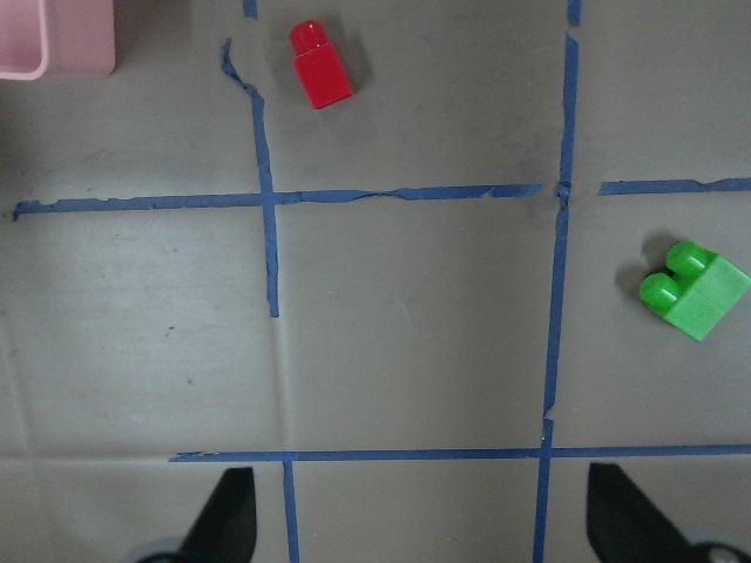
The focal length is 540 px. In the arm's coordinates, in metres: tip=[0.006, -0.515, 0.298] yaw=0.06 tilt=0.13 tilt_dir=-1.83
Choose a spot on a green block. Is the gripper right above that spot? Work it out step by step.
Green block: at (692, 298)
Where the gripper would land: (407, 273)
Error right in the image ≈ 0.222 m
Error up in the image ≈ -0.015 m
Image right, in the arm's axes = (cos(yaw), sin(yaw)) = (cos(0.06), sin(0.06)) = (0.998, 0.060)
Image up, in the arm's axes = (-sin(yaw), cos(yaw)) = (-0.060, 0.998)
Move = error right × image right + error up × image up = 0.222 × (0.998, 0.060) + (-0.015) × (-0.060, 0.998) = (0.222, -0.002) m
Goal = tip + move = (0.006, -0.515) + (0.222, -0.002) = (0.228, -0.517) m
Length of the move = √(0.222² + (-0.002)²) = 0.222 m
Lined up (within 0.02 m)? 0.222 ≥ 0.02, so no
